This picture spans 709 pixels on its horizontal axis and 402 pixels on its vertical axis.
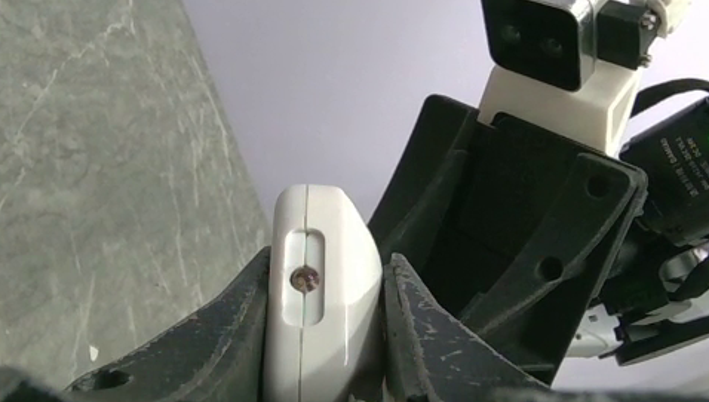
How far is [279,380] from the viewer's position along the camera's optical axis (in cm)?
10.7

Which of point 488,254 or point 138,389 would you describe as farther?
point 488,254

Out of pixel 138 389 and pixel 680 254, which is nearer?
pixel 138 389

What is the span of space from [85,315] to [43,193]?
8.1 cm

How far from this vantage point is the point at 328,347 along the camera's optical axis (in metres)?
0.109

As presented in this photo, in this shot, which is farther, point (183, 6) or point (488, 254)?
point (183, 6)

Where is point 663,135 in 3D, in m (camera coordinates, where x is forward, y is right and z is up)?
(0.284, 0.139, 0.029)

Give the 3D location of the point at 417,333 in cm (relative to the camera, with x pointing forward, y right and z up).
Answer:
(9.6, 0.9, -2.0)

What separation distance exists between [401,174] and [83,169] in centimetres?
29.9

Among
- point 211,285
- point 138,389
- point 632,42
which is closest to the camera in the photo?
point 138,389

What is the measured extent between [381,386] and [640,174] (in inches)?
5.60

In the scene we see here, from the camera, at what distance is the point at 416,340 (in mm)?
93

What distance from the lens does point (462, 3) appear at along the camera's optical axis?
30.91 inches

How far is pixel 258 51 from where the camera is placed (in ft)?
2.699

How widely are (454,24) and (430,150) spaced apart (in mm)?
585

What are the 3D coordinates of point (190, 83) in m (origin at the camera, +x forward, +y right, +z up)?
(0.724, -0.185, 0.133)

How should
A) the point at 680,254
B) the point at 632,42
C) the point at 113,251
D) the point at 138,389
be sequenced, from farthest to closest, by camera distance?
the point at 113,251 > the point at 680,254 > the point at 632,42 > the point at 138,389

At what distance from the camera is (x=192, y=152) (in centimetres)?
66.1

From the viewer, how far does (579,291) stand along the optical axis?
0.223 meters

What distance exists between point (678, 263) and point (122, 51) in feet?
1.608

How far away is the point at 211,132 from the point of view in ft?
2.406

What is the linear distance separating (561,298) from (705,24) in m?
0.705

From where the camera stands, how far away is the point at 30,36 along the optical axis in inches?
17.82
